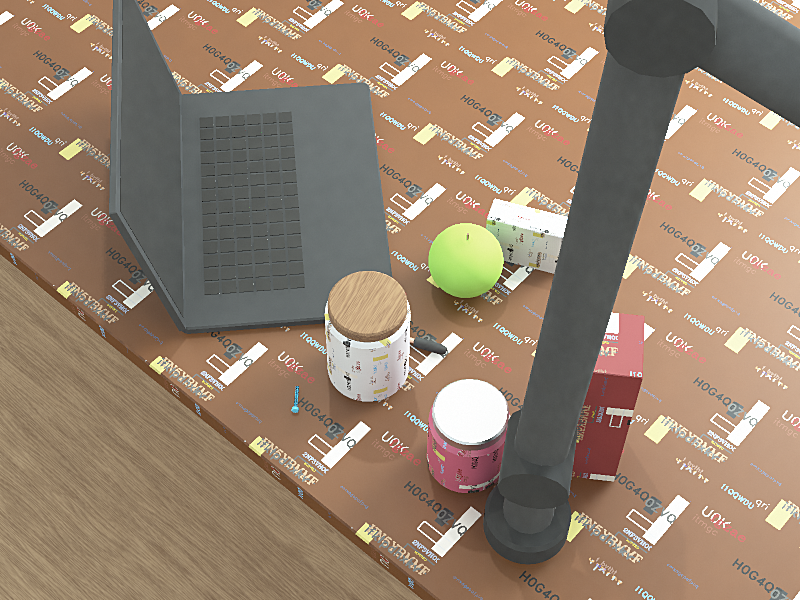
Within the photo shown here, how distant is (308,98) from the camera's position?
5.826 feet

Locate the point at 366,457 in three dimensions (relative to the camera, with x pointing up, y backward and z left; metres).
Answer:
(-0.163, -1.504, 0.035)

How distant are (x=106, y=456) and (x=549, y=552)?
1.16 m

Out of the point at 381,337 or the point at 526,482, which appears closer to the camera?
the point at 526,482

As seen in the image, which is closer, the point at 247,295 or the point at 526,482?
the point at 526,482

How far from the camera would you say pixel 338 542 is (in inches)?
90.99

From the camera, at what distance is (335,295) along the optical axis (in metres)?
1.47

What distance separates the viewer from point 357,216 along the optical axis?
1671mm

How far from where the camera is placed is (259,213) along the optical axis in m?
1.67

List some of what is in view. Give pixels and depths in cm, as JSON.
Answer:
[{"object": "laptop", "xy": [240, 190], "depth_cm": 169.0}, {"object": "plug", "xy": [428, 345], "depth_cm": 157.2}]

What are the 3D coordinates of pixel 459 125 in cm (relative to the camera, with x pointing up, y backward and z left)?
(21.3, -176.9, -7.3)

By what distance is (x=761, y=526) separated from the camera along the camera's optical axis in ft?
4.80

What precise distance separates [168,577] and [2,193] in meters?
0.81

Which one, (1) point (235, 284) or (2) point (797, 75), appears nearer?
(2) point (797, 75)

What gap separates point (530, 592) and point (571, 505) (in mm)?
106

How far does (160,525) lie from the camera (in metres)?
2.33

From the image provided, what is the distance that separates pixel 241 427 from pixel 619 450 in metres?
0.39

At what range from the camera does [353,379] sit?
1.50 metres
